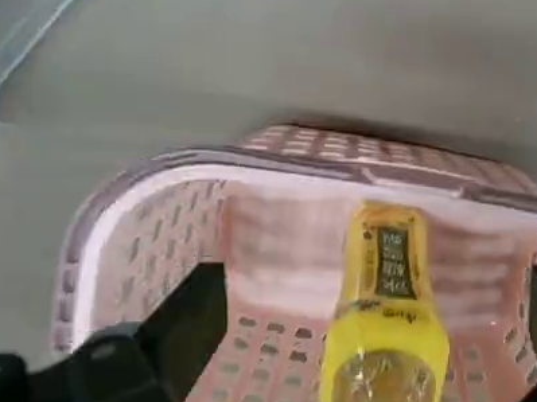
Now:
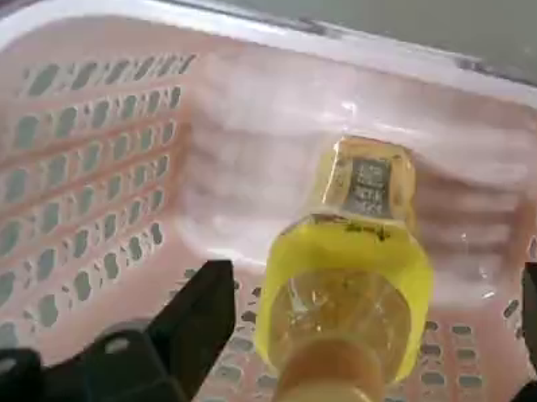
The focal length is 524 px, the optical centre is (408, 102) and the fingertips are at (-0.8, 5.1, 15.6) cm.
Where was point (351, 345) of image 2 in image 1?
out of view
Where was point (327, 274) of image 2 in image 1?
[373, 355]
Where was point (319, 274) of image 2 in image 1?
[367, 356]
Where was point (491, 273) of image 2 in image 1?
[494, 305]
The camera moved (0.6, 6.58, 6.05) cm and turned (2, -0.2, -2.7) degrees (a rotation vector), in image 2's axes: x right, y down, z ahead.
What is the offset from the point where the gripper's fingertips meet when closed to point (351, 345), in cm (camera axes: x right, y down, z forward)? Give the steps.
Match in image 1: out of view, so can't triangulate
Depth by eye ≈ 14.8 cm
Right of the camera = (x - centre x) × depth / focal length = (351 - 408) × 14.8 / 524 = -1.6 cm
Down from the camera = (y - centre y) × depth / focal length = (345 - 102) × 14.8 / 524 = 6.9 cm
From the fingertips = (right, down, depth) - fingertips = (-1.6, 6.9, 14.8) - (-0.8, 5.1, 15.6) = (-0.8, 1.8, -0.8) cm
If I closed now, would that point be between the fingertips? maybe
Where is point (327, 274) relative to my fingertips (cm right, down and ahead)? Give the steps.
Match in image 1: (373, 355)
Lens distortion: small
Corrected for the turn = (373, 355) rotated by (-2, 0.2, 2.7) degrees = (362, 376)
Shift in y = 376 - 274 = 102 px
Pixels from centre = 376 - 102 = 274 px
Depth = (focal length × move down - pixels from centre × move ahead) / shift = (524 × 6.58 - 274 × 6.05) / 102 = (3447.92 - 1657.7) / 102 = 1790.22 / 102 = 17.6 cm
Right of the camera = (x - centre x) × depth / focal length = (327 - 408) × 17.6 / 524 = -2.7 cm
Down from the camera = (y - centre y) × depth / focal length = (274 - 102) × 17.6 / 524 = 5.8 cm
From the fingertips = (right, down, depth) - fingertips = (-2.7, 5.8, 17.6) - (-0.8, 5.1, 15.6) = (-1.9, 0.7, 2.0) cm
If I closed now, would that point be between the fingertips? no
